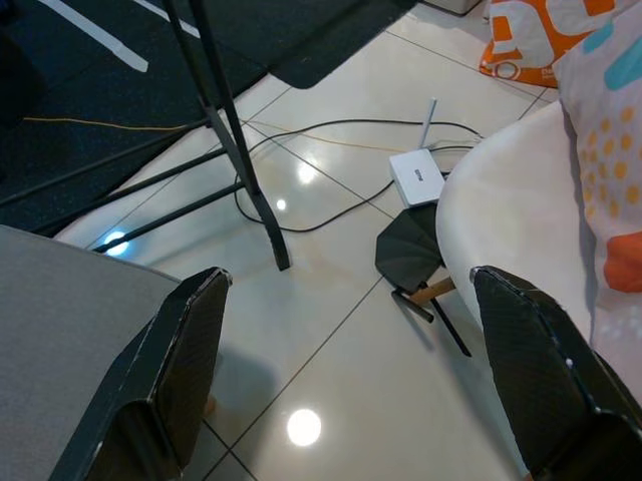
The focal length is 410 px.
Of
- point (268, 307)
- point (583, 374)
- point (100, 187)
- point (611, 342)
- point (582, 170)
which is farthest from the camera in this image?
point (100, 187)

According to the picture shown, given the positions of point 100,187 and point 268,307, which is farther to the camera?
point 100,187

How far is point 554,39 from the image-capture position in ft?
3.18

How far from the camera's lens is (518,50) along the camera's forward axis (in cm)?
104.2

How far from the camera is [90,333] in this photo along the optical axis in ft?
1.34

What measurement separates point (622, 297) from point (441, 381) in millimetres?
424

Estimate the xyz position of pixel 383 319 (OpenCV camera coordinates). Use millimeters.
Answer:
(118, 159, 826)

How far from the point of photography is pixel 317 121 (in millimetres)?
1117

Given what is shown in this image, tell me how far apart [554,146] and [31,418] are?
62.3cm

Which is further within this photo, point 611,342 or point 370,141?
point 370,141

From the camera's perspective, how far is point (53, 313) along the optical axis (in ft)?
1.35

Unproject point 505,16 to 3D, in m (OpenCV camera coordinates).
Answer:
(0.454, -0.566, 1.021)

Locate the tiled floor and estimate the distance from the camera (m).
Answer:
[331,332], 0.815 m

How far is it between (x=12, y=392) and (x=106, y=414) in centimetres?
41.7

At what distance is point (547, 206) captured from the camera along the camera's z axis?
1.517ft

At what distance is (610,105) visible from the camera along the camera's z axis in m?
0.42

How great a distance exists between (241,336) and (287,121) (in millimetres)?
607

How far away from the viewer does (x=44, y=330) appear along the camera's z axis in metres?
0.41
